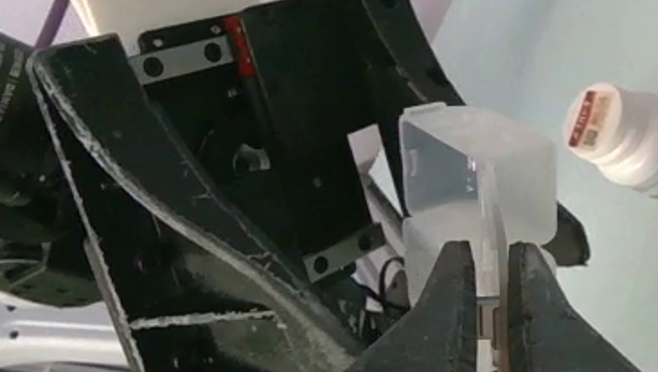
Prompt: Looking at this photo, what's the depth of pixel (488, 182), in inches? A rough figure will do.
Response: It's 6 inches away.

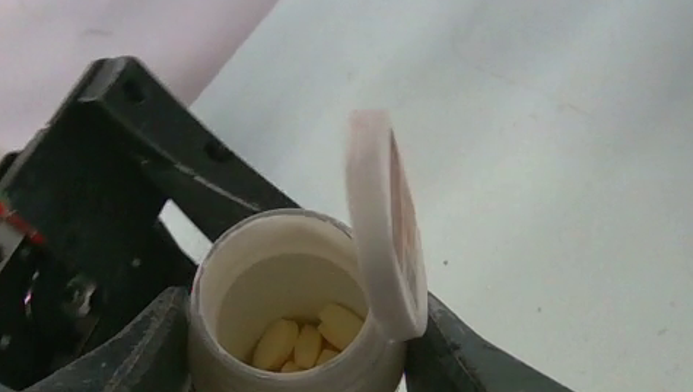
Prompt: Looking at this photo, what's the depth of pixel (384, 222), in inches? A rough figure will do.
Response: It's 4 inches away.

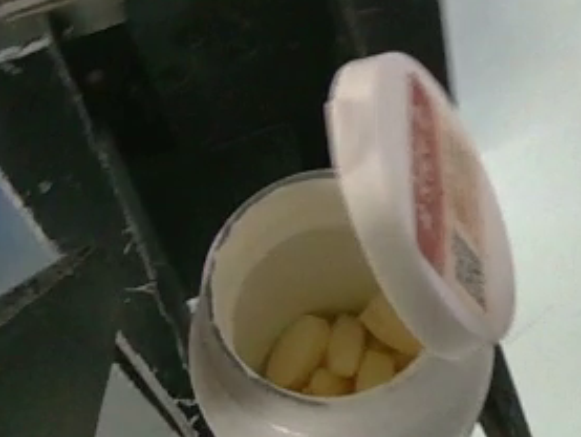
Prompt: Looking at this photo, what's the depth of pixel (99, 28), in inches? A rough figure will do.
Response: It's 7 inches away.

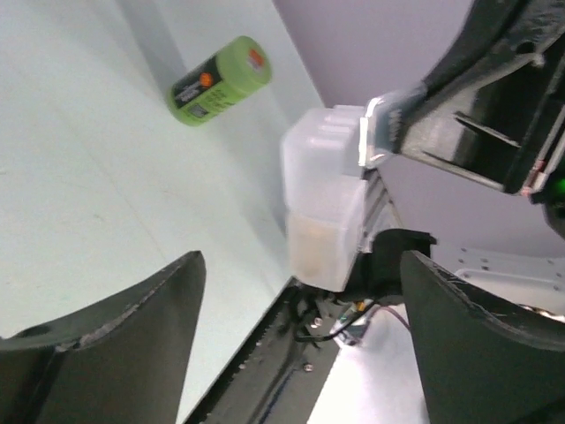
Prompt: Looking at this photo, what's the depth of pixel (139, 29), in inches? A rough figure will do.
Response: It's 16 inches away.

